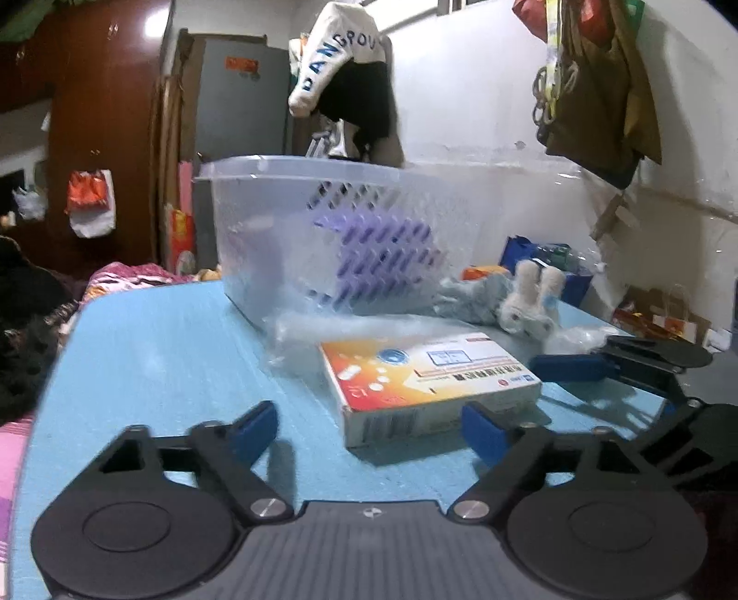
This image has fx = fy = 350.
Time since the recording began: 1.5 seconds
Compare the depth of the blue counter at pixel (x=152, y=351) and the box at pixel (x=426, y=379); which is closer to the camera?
box

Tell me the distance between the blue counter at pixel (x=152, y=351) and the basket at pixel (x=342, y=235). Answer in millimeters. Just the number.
165

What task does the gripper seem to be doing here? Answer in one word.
Grasping

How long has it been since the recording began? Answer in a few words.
1.5 seconds

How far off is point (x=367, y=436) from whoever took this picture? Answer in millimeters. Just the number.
161

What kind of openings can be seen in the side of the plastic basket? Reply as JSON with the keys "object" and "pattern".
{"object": "plastic basket", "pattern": "rows of slanted slots"}

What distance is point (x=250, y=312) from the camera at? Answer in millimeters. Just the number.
269

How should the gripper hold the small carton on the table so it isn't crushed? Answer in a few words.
Gently, by its opposite sides

